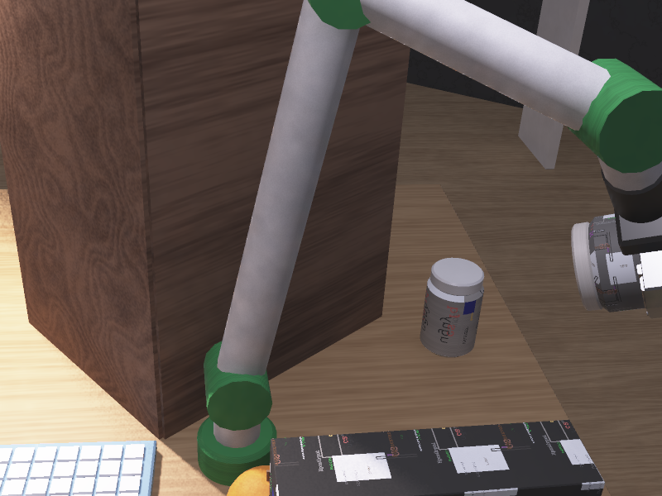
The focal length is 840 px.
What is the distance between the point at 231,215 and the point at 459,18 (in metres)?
0.285

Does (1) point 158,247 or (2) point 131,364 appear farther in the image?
(2) point 131,364

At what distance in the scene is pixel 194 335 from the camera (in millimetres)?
750

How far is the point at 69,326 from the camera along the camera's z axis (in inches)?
33.11

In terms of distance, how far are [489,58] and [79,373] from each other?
0.545 metres

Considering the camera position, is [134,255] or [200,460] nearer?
[134,255]

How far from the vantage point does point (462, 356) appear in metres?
0.911

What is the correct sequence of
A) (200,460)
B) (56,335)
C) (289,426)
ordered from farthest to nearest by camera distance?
(56,335) > (289,426) > (200,460)

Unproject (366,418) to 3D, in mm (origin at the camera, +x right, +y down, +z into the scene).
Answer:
(34, 167, 818)

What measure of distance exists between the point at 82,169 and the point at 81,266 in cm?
10.8

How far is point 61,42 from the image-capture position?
659 mm

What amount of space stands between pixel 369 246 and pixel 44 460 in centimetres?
38.3

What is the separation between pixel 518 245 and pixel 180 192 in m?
2.104

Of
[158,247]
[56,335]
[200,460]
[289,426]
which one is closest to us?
[158,247]

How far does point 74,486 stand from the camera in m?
0.702

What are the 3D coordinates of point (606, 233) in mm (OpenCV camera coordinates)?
(237, -12, 718)

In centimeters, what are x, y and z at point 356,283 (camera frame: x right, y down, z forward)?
(2.7, 3.8, 90.3)

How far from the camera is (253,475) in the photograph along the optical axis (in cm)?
66.3

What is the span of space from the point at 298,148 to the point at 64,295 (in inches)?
13.92

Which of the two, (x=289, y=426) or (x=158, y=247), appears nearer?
(x=158, y=247)

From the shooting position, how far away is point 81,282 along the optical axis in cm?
78.5

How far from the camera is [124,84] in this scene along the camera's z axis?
2.010 ft

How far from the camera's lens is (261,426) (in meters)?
0.751
